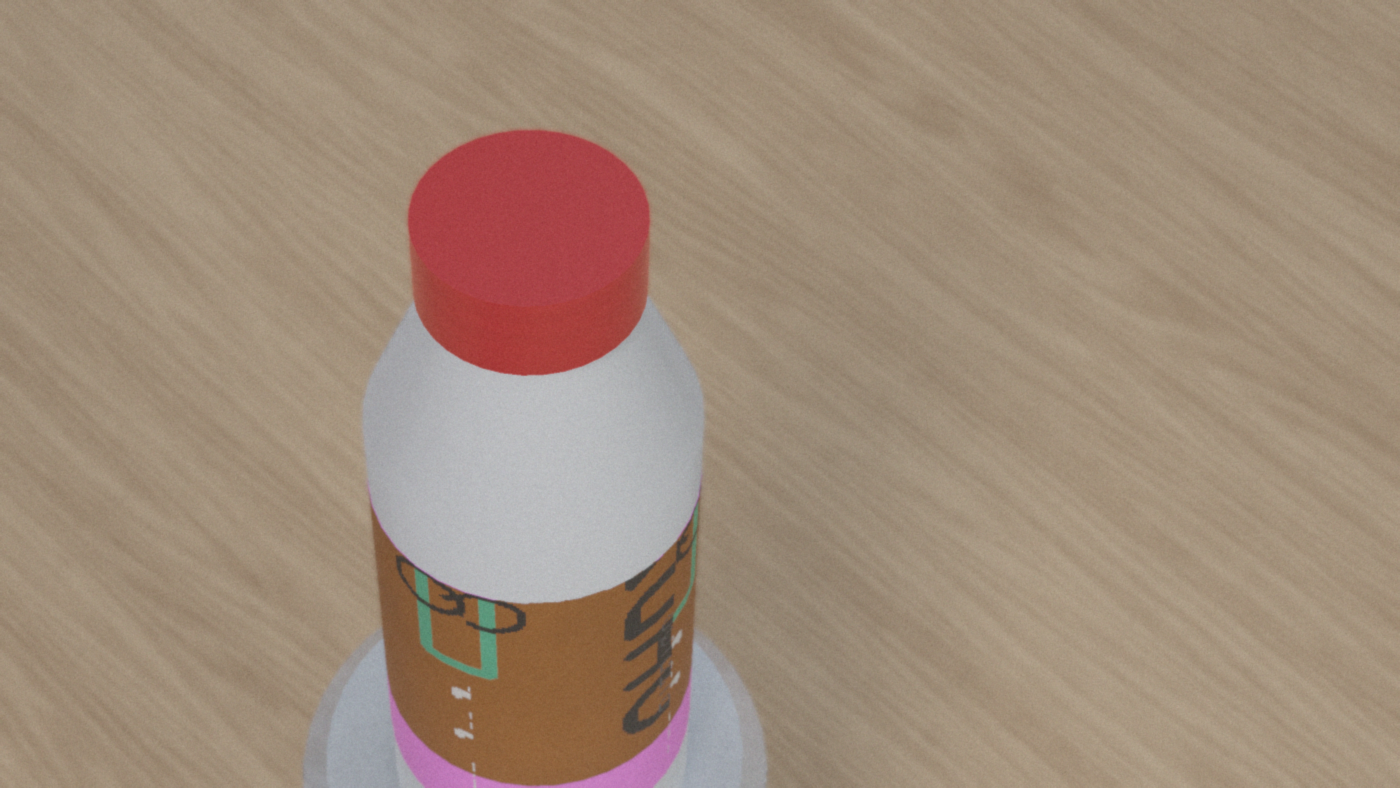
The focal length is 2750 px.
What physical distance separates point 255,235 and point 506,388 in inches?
18.61

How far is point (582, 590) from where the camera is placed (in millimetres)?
364

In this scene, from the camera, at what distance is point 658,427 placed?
357 millimetres

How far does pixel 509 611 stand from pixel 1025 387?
1.399ft

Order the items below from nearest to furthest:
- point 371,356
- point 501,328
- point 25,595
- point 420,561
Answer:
1. point 501,328
2. point 420,561
3. point 25,595
4. point 371,356

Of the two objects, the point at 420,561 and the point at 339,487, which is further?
the point at 339,487

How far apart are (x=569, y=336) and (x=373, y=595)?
0.40 metres

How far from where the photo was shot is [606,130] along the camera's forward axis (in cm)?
83.4

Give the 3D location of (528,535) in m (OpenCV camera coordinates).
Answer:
(-0.022, 0.018, 0.354)

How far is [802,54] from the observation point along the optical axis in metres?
0.86

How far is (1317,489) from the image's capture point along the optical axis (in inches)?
29.72

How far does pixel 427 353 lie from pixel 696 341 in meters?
0.43

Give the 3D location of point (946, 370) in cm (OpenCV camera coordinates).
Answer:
(7.0, -0.7, 77.8)

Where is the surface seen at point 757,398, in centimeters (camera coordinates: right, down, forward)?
(1.6, 0.1, 76.9)

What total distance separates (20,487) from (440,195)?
1.411ft

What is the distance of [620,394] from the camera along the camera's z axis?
0.35 m

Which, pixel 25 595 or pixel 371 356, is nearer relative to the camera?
pixel 25 595

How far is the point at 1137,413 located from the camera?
770mm

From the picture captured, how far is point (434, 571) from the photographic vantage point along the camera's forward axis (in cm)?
36.5

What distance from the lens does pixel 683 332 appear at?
2.572 feet

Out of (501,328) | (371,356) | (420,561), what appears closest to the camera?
(501,328)

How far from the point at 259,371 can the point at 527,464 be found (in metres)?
0.43
